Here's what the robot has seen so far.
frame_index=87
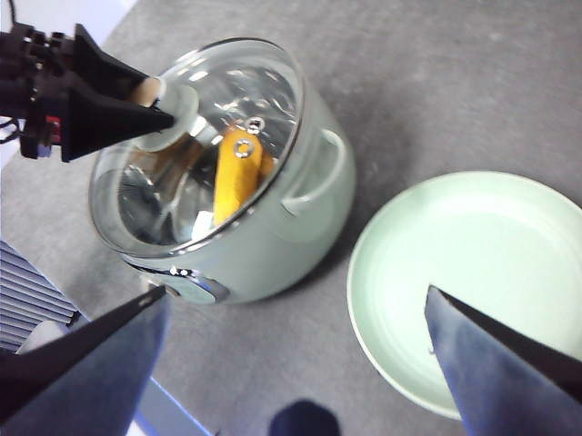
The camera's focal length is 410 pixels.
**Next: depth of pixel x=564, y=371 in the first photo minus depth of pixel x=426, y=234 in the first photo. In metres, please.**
-0.298

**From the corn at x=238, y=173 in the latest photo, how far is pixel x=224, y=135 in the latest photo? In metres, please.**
0.097

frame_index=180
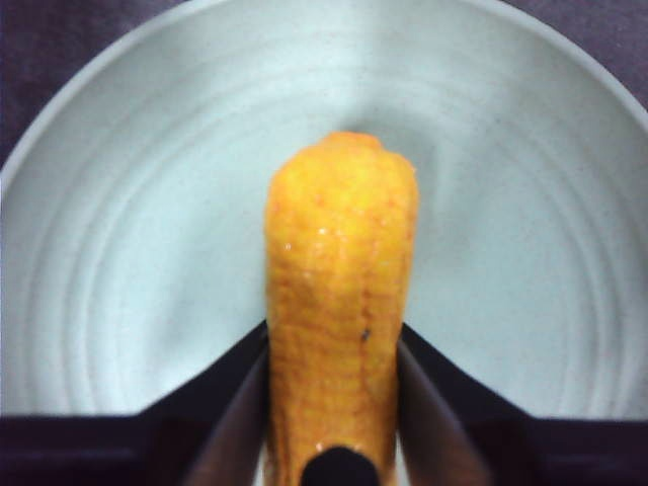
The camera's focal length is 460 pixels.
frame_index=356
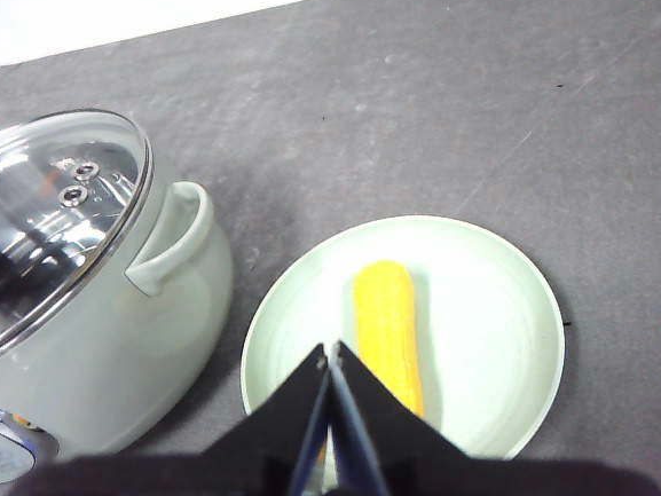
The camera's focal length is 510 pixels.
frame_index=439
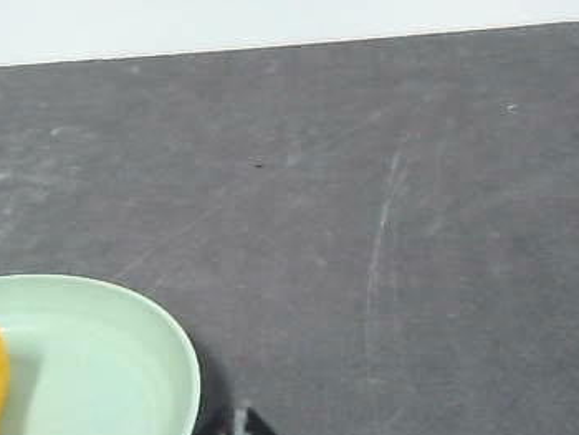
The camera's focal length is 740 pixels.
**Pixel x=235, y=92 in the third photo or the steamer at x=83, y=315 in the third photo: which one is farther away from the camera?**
pixel x=235, y=92 in the third photo

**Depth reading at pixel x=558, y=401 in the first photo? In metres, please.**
0.076

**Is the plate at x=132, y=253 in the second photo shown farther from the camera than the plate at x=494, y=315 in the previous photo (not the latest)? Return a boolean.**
false

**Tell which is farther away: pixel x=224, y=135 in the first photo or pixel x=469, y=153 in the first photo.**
pixel x=224, y=135 in the first photo

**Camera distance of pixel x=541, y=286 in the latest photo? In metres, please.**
0.374

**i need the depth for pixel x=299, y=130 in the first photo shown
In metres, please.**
0.328

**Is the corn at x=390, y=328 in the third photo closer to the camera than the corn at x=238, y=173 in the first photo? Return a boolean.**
true

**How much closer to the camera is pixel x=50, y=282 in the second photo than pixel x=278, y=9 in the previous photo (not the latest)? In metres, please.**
0.628

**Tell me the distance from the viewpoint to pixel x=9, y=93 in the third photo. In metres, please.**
0.884

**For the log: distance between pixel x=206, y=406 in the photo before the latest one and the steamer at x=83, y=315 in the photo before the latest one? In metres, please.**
0.122

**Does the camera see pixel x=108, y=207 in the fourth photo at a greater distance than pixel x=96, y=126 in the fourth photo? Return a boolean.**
false

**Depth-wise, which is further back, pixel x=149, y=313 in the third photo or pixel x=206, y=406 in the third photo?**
pixel x=206, y=406 in the third photo

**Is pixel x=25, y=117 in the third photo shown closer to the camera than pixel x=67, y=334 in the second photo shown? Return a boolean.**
false

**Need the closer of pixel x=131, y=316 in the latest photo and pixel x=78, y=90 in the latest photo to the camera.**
pixel x=131, y=316 in the latest photo

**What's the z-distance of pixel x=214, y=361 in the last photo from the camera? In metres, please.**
0.337

